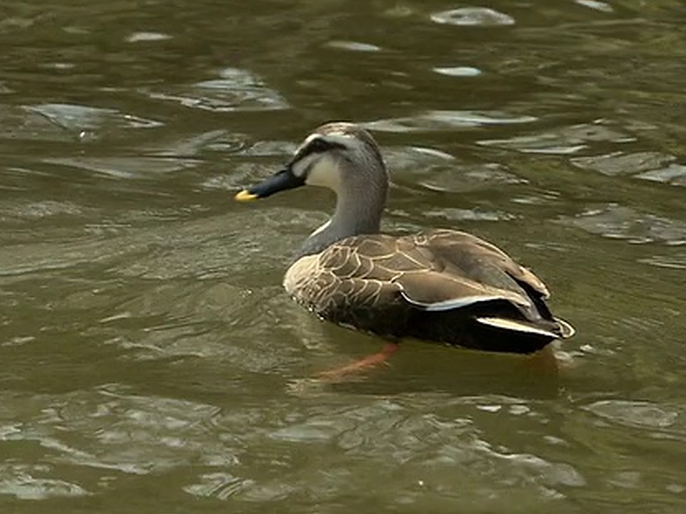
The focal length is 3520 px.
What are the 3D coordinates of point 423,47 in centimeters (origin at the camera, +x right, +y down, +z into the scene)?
(58, -151, 2535)

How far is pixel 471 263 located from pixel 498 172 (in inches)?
236

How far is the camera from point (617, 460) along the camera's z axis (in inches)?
466

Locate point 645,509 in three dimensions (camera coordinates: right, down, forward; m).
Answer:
(0.94, 0.79, 11.03)

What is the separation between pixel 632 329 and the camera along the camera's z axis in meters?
14.5

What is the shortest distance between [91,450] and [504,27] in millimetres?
14917

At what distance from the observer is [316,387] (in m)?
13.1

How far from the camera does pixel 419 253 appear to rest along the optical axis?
562 inches

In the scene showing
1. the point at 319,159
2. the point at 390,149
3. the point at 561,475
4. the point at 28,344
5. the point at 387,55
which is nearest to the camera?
the point at 561,475

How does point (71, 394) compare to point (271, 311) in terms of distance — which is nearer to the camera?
point (71, 394)

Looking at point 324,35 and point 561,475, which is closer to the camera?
point 561,475

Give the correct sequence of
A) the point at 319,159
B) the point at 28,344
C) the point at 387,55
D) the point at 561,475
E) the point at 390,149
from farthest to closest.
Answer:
the point at 387,55 > the point at 390,149 > the point at 319,159 > the point at 28,344 > the point at 561,475

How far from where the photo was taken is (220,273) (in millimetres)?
15718

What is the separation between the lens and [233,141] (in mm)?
21197

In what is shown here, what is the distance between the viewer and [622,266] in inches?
650

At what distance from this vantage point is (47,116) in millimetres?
21954

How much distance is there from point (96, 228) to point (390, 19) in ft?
32.7

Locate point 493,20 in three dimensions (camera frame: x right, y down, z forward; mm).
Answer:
(1138, -1789, 26708)

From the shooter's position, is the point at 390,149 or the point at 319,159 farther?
the point at 390,149

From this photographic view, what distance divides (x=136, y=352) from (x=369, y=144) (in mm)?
2909

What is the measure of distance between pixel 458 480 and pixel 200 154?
9.35m

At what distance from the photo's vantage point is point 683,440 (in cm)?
1224

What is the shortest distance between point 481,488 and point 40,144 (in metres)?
9.88
